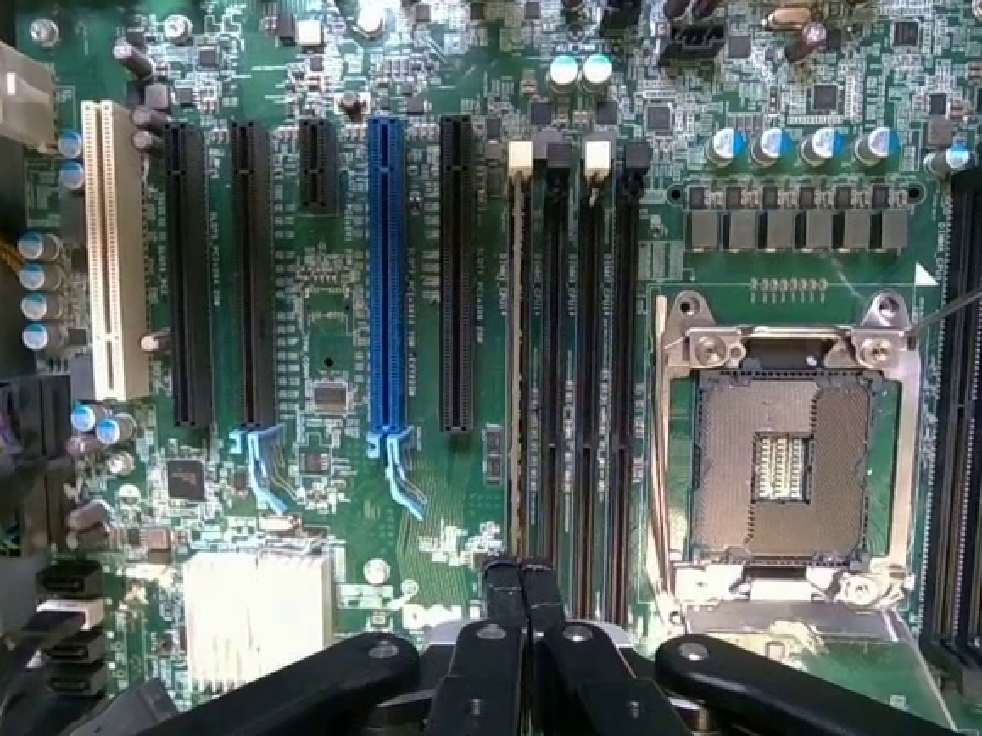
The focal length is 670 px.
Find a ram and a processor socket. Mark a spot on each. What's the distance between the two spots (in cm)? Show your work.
Ram: at (518, 345), depth ~ 19.6 cm
Processor socket: at (782, 465), depth ~ 19.6 cm
Gap across the image ~ 8.6 cm
Depth gap = 19.6 - 19.6 = 0.0 cm
Straight-line distance = sqrt(gap across the image**2 + depth gap**2) = sqrt(8.6**2 + 0.0**2) = 8.6 cm
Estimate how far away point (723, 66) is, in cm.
18.7
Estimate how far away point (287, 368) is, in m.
0.205
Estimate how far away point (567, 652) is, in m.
0.106
